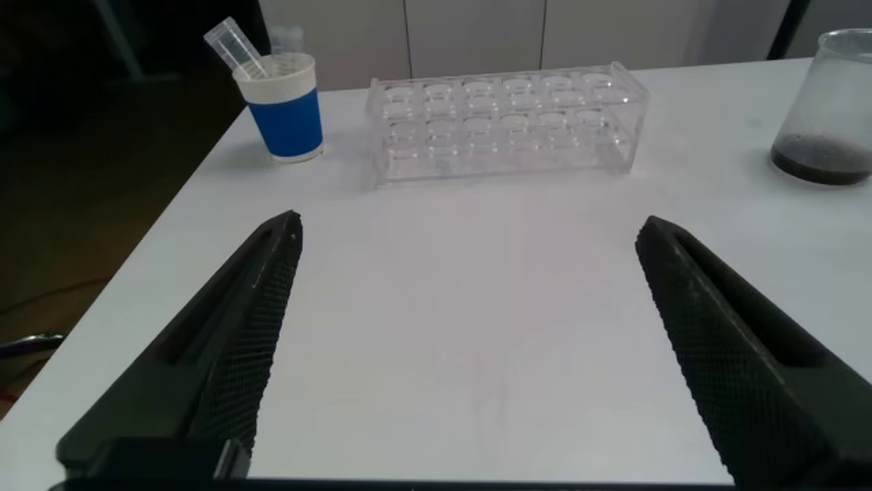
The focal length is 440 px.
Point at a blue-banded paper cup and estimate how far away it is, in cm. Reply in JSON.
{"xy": [279, 97], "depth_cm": 40.8}
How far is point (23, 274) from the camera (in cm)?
157.4
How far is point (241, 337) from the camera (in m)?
0.08
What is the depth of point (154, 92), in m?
2.77
